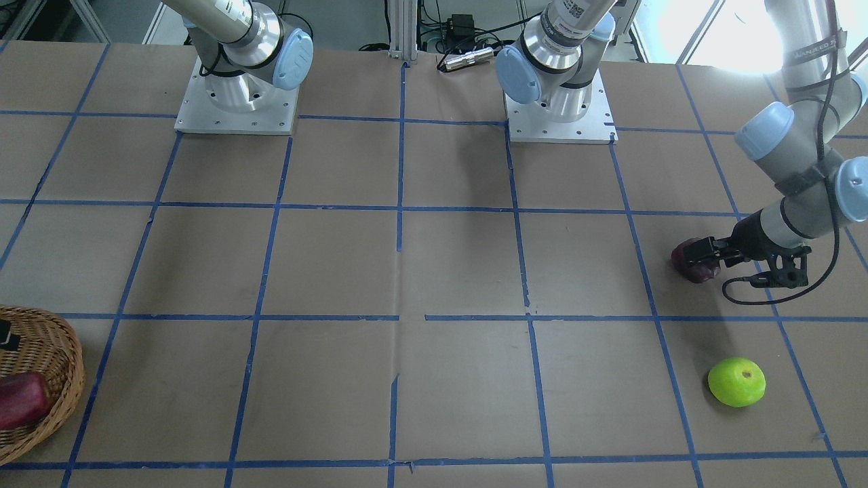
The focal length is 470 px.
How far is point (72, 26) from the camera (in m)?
2.34
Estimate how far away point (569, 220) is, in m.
0.98
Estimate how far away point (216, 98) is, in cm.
105.4
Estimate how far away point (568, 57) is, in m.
0.86
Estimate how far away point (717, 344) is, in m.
0.86
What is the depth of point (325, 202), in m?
0.97
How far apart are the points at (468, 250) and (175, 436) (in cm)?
58.5
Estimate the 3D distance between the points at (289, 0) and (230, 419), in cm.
223.6
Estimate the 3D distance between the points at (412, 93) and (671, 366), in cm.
80.8
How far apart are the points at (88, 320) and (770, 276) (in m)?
1.12
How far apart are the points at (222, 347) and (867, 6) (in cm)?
302.7
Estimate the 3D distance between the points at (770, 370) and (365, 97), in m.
0.99
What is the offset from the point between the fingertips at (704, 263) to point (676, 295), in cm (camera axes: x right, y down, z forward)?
-4.5, 6.3, 1.5
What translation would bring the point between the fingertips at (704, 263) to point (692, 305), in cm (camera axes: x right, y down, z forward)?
-1.9, 8.0, 0.8
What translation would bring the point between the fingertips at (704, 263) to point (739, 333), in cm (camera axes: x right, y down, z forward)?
5.4, 12.9, -1.8
